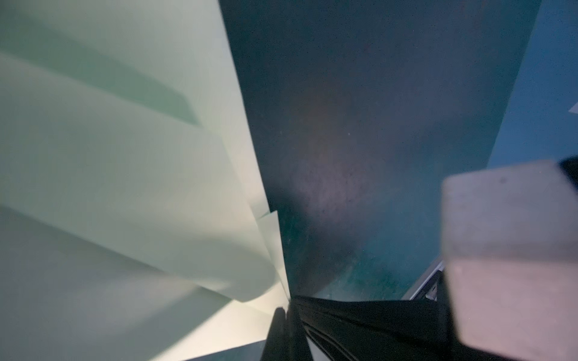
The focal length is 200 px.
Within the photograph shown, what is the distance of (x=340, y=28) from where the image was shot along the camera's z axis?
0.096 metres

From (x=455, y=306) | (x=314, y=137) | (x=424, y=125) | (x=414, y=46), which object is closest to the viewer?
(x=455, y=306)

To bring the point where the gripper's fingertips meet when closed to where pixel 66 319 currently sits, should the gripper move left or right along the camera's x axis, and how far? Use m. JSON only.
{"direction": "left", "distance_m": 0.069}

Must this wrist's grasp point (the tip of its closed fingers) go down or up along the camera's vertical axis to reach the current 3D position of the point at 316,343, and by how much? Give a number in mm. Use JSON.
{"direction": "down", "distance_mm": 32}

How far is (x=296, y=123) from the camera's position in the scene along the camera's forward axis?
0.096 metres

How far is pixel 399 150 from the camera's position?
16.7 cm

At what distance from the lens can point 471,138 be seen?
0.290 m

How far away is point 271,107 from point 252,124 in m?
0.012

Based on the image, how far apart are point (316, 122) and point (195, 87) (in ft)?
0.192

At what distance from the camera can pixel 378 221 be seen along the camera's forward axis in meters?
0.181

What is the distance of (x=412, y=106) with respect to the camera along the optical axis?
16.0cm

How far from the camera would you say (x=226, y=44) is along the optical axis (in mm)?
69

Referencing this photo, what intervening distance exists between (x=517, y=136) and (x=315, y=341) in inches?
20.81

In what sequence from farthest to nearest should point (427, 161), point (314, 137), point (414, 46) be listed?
point (427, 161)
point (414, 46)
point (314, 137)

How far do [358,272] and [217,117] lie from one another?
6.88 inches

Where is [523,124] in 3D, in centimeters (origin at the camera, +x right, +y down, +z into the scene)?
(43.8, -11.3, 37.2)

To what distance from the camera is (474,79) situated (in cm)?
22.8

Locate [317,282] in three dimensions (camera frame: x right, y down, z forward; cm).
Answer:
(2.3, 6.4, 14.8)

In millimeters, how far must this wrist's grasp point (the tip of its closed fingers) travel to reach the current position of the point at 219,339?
40

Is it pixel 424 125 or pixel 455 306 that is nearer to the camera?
pixel 455 306

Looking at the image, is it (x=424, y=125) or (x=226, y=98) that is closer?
(x=226, y=98)

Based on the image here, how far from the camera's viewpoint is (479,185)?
1.94 inches

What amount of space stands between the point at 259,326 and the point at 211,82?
4.74 inches

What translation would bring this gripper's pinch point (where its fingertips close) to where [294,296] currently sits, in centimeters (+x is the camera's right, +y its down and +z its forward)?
(0.7, 1.6, 4.0)

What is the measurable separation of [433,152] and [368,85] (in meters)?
0.144

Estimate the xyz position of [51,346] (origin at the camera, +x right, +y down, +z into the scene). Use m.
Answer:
(-0.074, 0.046, 0.063)

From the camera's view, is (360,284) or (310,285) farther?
(360,284)
